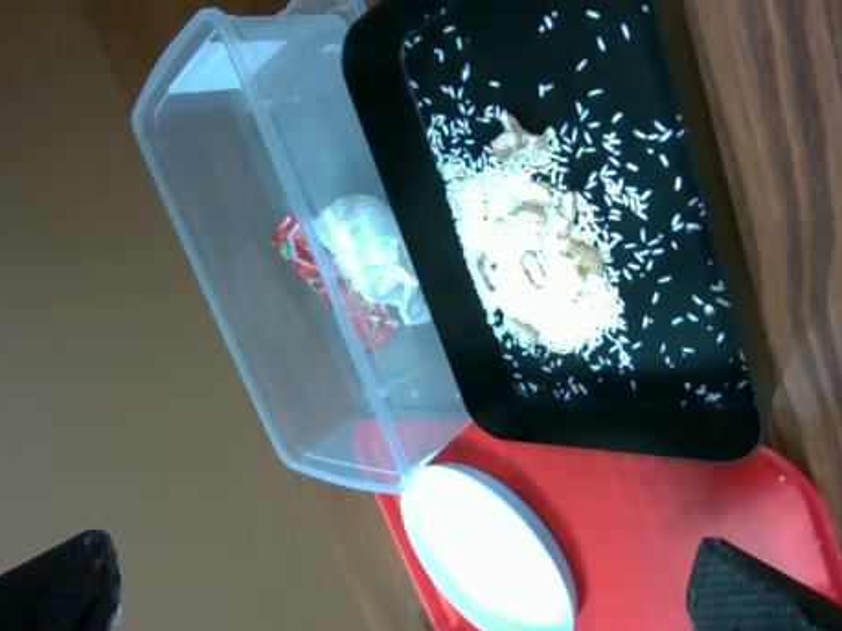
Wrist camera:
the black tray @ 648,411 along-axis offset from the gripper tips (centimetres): 22
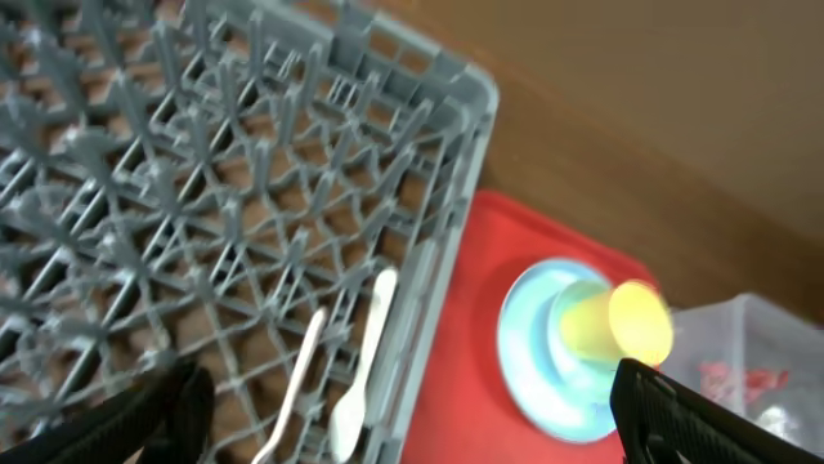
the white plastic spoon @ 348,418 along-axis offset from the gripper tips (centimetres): 16
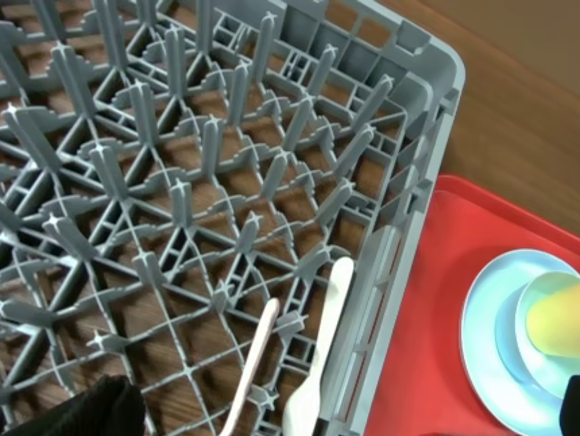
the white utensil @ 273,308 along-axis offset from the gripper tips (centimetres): 21
